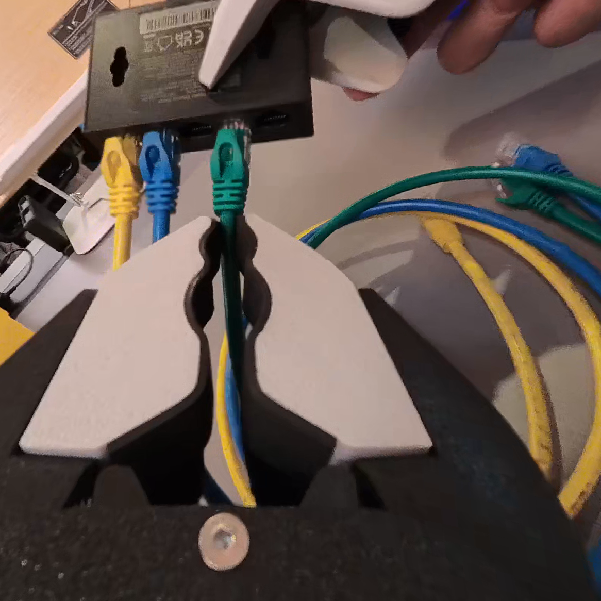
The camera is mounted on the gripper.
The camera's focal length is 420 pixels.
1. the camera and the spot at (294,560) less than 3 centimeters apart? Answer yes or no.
No
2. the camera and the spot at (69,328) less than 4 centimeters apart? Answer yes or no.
No
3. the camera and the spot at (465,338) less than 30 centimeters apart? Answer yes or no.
Yes
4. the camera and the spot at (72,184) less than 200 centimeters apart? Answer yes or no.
No
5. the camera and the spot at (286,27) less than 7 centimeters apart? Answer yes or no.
No
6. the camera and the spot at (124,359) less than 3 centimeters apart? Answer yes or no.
No
